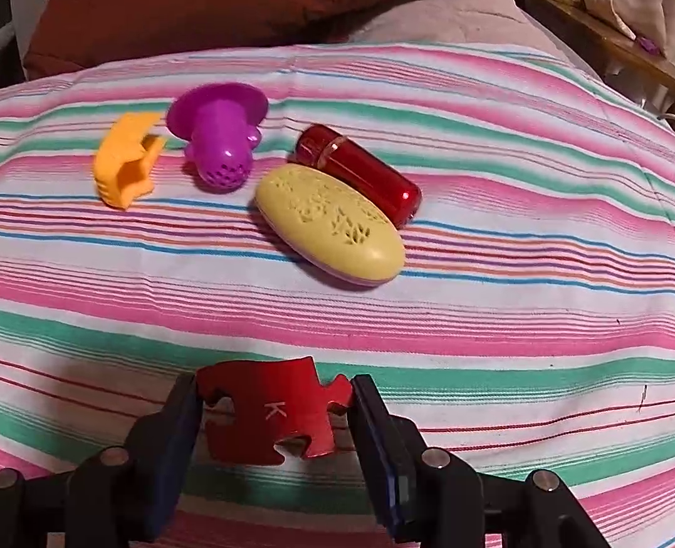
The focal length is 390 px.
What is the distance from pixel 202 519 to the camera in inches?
4.05

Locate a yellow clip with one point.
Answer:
(126,160)

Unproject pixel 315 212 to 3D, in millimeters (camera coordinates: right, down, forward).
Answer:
(-9, -25, 156)

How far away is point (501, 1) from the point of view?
1.414ft

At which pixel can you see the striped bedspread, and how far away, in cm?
(526, 319), 16.6 cm

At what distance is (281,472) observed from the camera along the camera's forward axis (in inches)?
4.61

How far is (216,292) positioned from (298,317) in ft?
0.119

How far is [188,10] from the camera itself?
32.4cm

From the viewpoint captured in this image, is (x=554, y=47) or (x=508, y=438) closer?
(x=508, y=438)

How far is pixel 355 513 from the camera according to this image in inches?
4.39

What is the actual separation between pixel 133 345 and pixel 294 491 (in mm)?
84

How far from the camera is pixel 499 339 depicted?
0.159m

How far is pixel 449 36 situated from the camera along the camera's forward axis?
0.383 metres

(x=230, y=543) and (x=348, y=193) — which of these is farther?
(x=348, y=193)

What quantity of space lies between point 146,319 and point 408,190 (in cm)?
13.0

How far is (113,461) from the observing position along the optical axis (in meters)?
0.066

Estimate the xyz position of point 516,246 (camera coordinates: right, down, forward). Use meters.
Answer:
(0.097, -0.015, 0.192)

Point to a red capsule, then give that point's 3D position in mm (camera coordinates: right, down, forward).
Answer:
(356, 173), at (10, -48, 179)

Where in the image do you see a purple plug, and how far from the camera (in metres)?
(216,137), 0.174 metres

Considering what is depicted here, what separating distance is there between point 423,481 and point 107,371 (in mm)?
121
